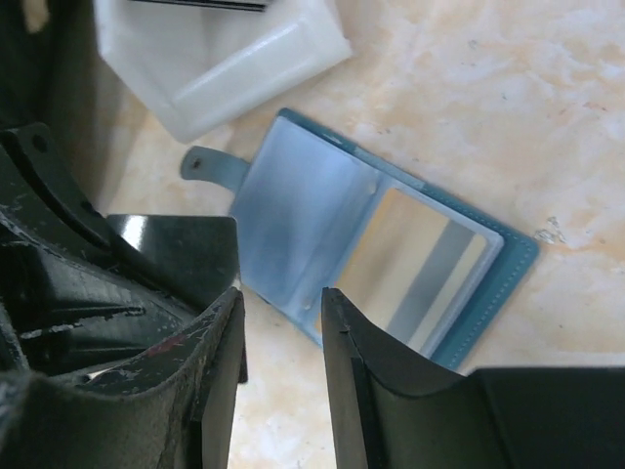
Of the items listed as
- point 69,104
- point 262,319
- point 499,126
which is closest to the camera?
point 499,126

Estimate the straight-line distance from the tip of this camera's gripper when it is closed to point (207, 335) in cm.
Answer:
5.4

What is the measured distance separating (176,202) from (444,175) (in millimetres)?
188

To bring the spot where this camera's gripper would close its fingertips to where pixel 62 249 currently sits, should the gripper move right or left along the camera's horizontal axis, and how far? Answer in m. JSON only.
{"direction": "left", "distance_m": 0.085}

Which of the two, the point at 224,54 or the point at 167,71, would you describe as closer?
the point at 167,71

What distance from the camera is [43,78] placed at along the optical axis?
378mm

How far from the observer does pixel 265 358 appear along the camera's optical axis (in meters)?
0.253

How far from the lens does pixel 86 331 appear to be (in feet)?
0.583

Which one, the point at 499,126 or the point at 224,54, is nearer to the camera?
the point at 499,126

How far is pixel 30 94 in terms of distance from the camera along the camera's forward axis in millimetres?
362

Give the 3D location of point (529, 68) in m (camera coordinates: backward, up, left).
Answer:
(-0.190, 0.073, -0.096)

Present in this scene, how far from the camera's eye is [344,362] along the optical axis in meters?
0.088

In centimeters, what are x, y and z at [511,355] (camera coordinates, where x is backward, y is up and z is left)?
(-18.6, -5.3, -8.6)

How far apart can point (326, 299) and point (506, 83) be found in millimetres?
137

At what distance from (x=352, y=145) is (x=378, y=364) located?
166 mm

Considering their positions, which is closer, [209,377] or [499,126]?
[209,377]

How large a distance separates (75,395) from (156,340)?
155 mm

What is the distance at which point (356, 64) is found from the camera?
0.767 feet

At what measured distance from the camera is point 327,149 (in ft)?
0.738

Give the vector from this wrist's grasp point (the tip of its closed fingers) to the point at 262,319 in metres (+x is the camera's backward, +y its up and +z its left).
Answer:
(-0.107, -0.031, 0.021)

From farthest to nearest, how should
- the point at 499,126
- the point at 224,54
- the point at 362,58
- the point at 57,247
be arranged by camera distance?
the point at 224,54
the point at 362,58
the point at 499,126
the point at 57,247

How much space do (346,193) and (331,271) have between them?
1.61 inches

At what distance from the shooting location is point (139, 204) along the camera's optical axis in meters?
0.323

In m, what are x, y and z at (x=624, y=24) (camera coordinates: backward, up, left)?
(-0.173, 0.084, -0.125)

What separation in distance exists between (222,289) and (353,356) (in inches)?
4.12

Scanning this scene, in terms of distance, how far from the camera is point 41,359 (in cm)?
17.1

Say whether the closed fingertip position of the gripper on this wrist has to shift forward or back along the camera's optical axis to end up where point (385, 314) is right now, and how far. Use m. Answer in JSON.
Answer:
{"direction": "forward", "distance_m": 0.057}
